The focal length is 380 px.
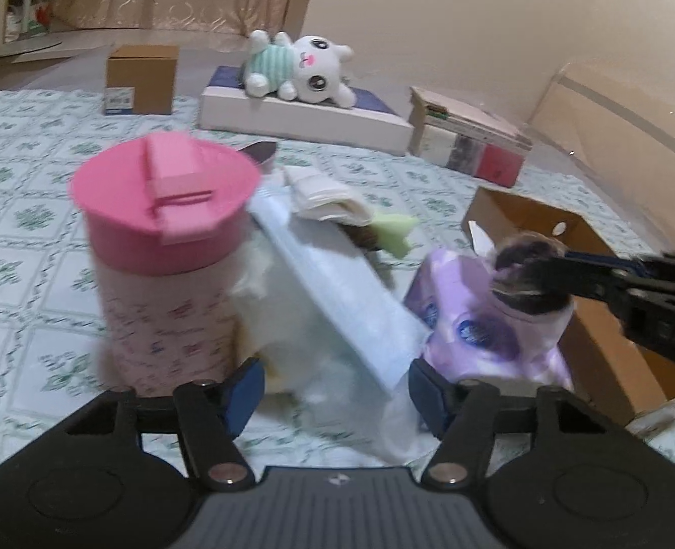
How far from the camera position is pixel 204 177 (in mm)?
138

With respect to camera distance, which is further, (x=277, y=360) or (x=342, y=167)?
(x=342, y=167)

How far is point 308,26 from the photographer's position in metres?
1.187

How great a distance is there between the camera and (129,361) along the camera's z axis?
0.182 meters

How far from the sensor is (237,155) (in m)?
0.187

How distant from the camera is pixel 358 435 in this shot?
0.724 feet

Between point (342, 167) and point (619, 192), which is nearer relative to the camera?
point (342, 167)

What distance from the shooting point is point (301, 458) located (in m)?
0.202

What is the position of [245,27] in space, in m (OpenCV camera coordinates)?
(-0.500, -1.329, 1.673)

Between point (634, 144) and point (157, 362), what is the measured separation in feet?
5.515

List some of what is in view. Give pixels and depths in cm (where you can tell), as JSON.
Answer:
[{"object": "open brown cardboard box", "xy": [596, 317]}, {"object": "small brown carton", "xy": [141, 77], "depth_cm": 49.0}, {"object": "plush bunny", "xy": [302, 67], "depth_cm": 52.2}, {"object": "white flat box", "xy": [308, 119], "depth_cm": 55.8}, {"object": "pink-lidded cup", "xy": [167, 267], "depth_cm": 14.4}, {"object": "purple tissue pack", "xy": [479, 327], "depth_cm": 22.4}]

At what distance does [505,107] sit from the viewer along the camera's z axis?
5.160 feet

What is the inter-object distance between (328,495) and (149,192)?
0.133 metres

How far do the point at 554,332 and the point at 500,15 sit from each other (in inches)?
66.25

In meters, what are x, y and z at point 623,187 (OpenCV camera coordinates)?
(1.144, -0.346, 1.158)

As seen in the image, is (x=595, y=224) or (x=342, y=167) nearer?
(x=342, y=167)

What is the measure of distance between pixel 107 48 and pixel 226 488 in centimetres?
139.7

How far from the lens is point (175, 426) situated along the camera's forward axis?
85mm
